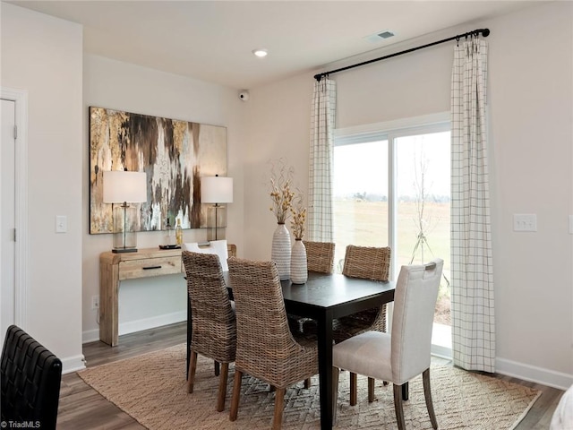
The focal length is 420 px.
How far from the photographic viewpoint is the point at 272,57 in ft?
14.1

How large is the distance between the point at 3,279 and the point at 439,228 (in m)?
3.57

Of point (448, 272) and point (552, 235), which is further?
point (448, 272)

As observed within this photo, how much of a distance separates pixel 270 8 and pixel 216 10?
420mm

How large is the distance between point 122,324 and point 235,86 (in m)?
3.14

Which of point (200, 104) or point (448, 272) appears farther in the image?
point (200, 104)

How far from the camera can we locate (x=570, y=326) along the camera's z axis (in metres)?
3.02

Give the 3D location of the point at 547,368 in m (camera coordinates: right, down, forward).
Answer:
(1.93, 1.14, 3.13)

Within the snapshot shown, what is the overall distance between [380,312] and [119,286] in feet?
9.00

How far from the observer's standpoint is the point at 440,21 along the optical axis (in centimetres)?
344

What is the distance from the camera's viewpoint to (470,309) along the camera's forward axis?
3.40 metres

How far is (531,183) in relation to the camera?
3.20 m

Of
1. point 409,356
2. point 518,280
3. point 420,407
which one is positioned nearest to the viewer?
point 409,356

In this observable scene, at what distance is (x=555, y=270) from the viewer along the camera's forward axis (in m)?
3.09

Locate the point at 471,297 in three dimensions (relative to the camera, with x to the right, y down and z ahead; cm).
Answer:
(149, 67, 339)

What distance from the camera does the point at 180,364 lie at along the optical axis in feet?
11.6

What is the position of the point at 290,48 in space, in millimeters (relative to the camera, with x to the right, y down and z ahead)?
(39, -1589, 4039)

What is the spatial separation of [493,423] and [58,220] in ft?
11.2

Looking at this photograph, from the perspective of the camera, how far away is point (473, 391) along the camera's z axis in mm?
3014

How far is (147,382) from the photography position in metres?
3.15

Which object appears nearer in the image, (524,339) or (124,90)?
(524,339)

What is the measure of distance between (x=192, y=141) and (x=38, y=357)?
4071mm

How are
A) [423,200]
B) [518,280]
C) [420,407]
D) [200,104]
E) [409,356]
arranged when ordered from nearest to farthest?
[409,356] < [420,407] < [518,280] < [423,200] < [200,104]
